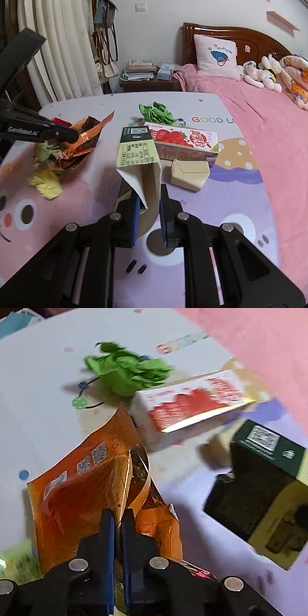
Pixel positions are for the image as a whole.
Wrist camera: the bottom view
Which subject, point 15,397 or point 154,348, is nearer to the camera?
point 15,397

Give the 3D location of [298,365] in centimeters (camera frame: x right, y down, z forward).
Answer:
(55.4, -34.5, 72.8)

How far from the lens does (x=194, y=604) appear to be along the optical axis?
62 millimetres

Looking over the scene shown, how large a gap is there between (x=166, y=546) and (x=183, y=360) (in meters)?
0.278

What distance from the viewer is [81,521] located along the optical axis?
0.135 m

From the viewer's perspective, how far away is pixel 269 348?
705mm

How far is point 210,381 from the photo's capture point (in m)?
0.260

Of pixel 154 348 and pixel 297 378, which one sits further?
pixel 297 378

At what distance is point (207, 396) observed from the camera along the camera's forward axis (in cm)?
24.8

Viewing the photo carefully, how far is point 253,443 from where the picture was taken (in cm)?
14.6

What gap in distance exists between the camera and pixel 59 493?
5.90 inches

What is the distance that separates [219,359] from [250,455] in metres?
0.262

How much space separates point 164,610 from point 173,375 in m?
0.290

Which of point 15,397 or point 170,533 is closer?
point 170,533

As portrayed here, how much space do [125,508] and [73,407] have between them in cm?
17.1

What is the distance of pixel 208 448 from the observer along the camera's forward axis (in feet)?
0.887

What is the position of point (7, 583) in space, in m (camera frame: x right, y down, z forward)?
(-0.046, 0.040, 0.060)

